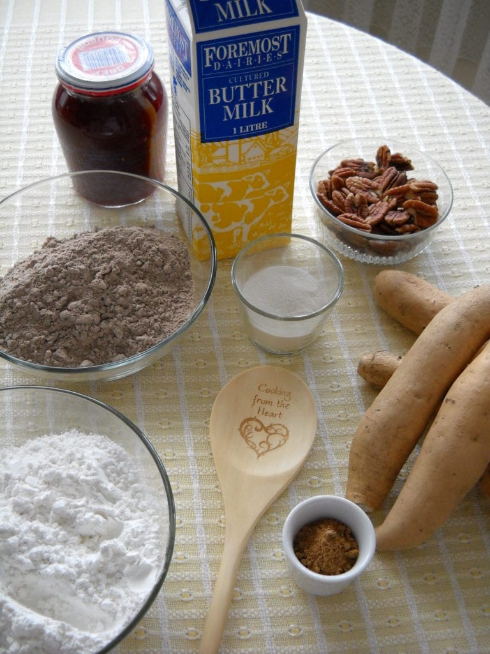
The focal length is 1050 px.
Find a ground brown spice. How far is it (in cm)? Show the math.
Pixel: (326, 547)
Edge pixels: (295, 538), (358, 554)
Size in the image = √((358 - 295)² + (554 - 538)²) = 65 px
Physical size ≈ 3.8 cm
Distance = focal length × physical size / size in the image = 1050 × 3.8 / 65 = 61.4 cm
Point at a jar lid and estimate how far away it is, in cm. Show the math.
Pixel: (104, 63)
Edge pixels: (56, 70), (153, 57)
Size in the image = √((153 - 56)² + (70 - 57)²) = 98 px
Physical size ≈ 6.7 cm
Distance = focal length × physical size / size in the image = 1050 × 6.7 / 98 = 71.8 cm
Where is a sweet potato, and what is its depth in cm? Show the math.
Pixel: (409, 298)
Edge pixels: (374, 281), (438, 311)
Size in the image = √((438 - 374)² + (311 - 281)²) = 71 px
Physical size ≈ 4.9 cm
Distance = focal length × physical size / size in the image = 1050 × 4.9 / 71 = 72.5 cm
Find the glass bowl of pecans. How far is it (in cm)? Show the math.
Pixel: (379, 198)
Edge pixels: (309, 181), (446, 217)
Size in the image = √((446 - 309)² + (217 - 181)²) = 142 px
Physical size ≈ 10.4 cm
Distance = focal length × physical size / size in the image = 1050 × 10.4 / 142 = 76.9 cm
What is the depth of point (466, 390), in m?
0.639
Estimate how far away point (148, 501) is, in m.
0.626
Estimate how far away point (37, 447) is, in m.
0.642
